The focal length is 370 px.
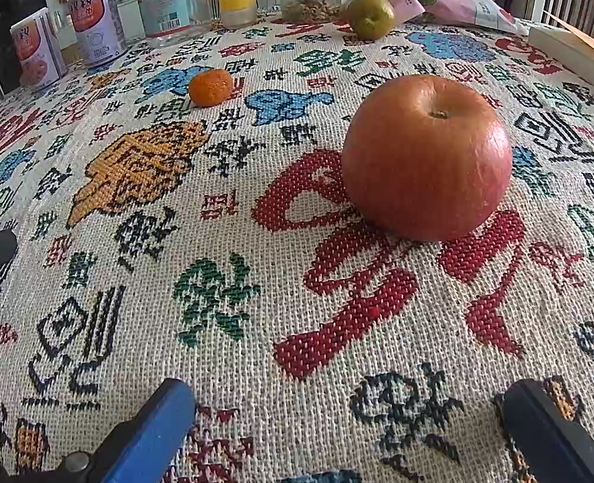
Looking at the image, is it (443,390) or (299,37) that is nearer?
(443,390)

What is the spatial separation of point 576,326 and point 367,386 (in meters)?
0.085

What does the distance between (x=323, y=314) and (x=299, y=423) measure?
40 mm

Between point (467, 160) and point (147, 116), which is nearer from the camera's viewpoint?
point (467, 160)

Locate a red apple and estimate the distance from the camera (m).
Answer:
(427, 157), 0.113 m

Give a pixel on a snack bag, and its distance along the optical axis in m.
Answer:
(452,2), 0.335 m

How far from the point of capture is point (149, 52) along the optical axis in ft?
1.294

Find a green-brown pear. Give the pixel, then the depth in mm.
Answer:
(370, 16), 300 mm

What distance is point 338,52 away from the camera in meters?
0.302

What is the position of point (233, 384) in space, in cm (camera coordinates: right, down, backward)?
(-2.2, 4.6, -11.2)

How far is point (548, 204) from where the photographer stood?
0.493ft

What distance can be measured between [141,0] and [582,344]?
521 millimetres

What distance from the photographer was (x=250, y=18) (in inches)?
15.73

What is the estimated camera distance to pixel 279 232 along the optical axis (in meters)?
0.154

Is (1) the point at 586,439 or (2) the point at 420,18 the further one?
(2) the point at 420,18

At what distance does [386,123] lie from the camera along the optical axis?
0.119 metres

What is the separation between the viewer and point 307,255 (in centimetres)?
14.5

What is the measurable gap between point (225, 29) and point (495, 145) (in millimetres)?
418

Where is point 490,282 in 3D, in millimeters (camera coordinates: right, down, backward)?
(73, 15, -125)

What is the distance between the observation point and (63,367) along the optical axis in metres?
0.121
